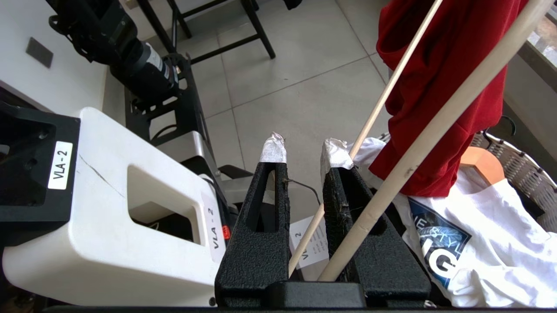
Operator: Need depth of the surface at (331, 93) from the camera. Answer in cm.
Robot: 113.9 cm.
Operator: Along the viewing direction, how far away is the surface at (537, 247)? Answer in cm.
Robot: 44.2 cm.
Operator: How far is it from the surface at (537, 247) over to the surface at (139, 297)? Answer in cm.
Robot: 57.6 cm.
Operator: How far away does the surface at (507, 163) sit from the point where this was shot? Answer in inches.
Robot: 21.7 in.
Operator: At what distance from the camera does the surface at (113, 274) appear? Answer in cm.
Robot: 22.4 cm.
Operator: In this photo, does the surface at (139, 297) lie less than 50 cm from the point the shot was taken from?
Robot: Yep.
